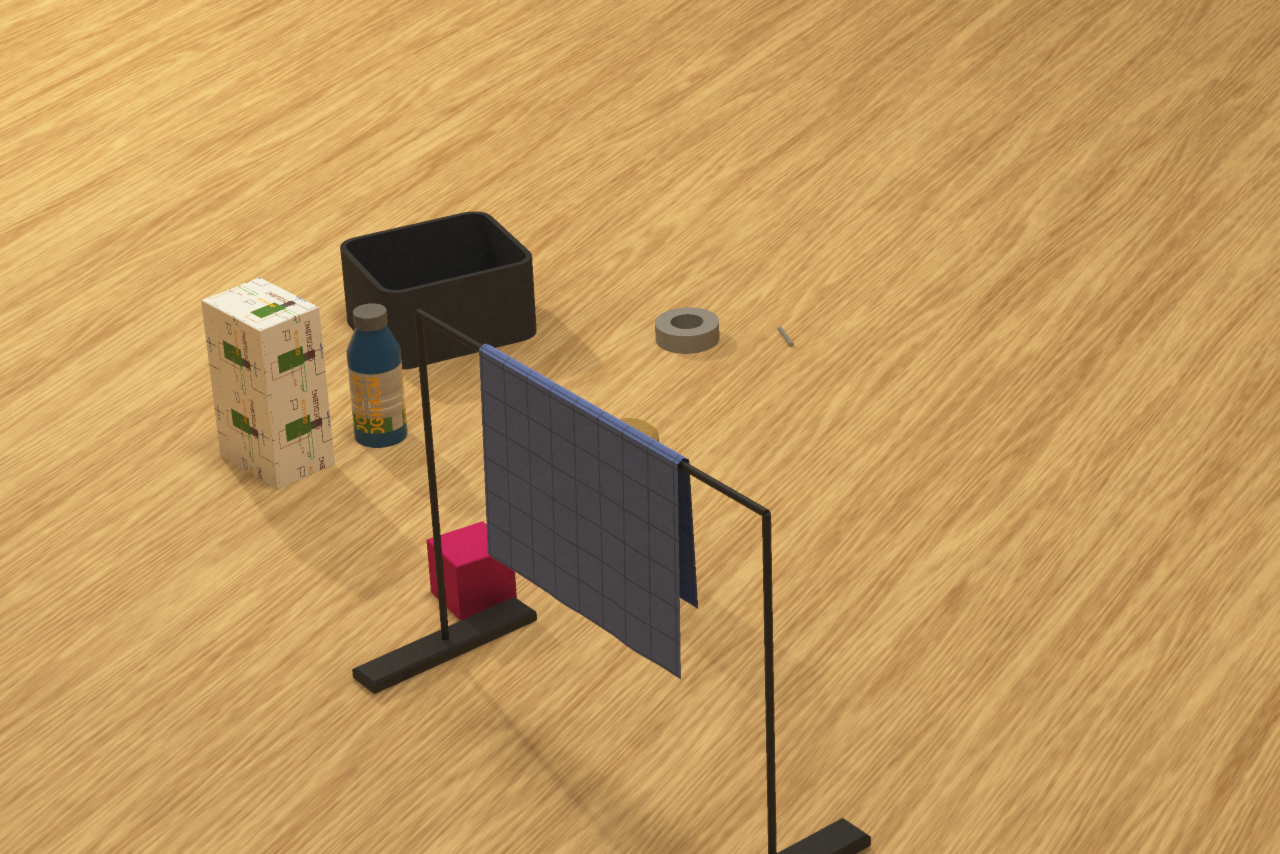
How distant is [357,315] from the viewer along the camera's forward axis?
2520mm

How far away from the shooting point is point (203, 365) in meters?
2.724

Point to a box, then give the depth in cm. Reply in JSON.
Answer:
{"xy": [268, 382], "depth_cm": 245.7}

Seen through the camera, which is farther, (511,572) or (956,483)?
(956,483)

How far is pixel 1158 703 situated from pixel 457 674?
54.8 cm

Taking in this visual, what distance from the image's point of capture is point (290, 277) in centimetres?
288.9

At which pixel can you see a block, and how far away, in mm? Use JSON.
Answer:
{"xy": [470, 572], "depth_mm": 2290}

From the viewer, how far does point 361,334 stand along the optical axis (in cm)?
252.5

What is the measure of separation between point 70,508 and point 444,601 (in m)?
0.432

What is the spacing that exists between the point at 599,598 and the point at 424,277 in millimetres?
855

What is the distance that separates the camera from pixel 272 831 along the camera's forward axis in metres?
2.067

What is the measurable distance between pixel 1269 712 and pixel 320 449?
0.875m

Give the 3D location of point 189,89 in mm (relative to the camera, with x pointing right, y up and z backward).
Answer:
(-535, 401, -3353)

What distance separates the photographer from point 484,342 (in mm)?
2725

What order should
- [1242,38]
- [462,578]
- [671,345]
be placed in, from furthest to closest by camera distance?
[1242,38] > [671,345] > [462,578]

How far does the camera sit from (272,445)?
2.485m

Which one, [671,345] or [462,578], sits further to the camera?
[671,345]

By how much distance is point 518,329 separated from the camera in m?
2.736

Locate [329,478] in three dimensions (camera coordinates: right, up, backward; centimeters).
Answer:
(-27.8, -4.6, -252.2)
